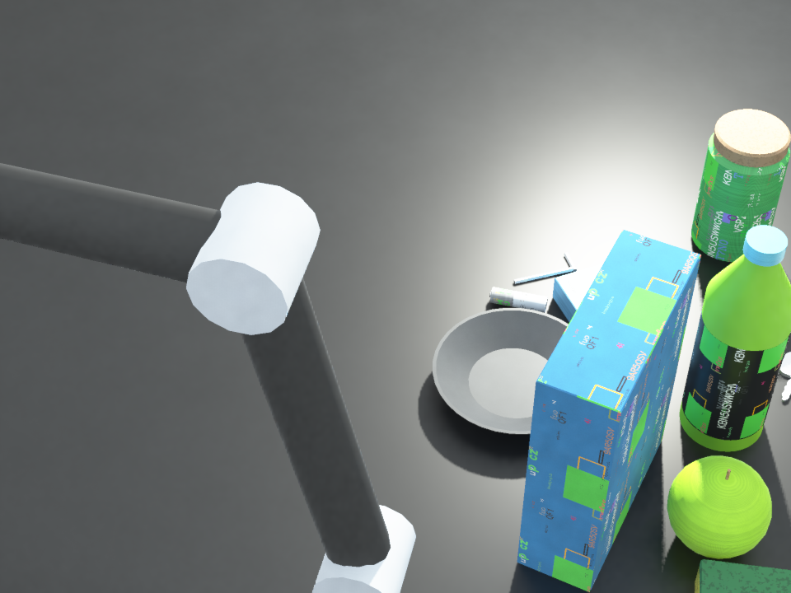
range the jar seen at (740, 181) to the plate seen at (496, 366) (centimetres): 27
measured distance the box seen at (604, 407) to the bottle seen at (739, 346) (centimetres): 20
the box seen at (604, 407) z-depth (centimetres): 93
the plate seen at (496, 366) z distance from camera (centimetres): 124
